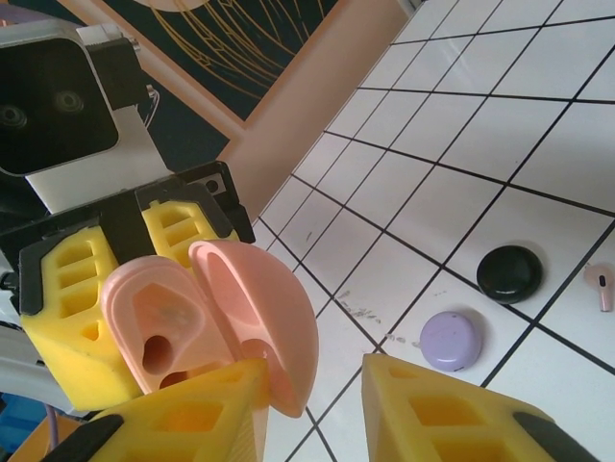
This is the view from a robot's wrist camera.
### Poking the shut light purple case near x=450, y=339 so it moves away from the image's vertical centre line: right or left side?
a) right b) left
b)

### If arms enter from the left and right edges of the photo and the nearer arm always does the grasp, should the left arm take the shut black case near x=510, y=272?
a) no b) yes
a)

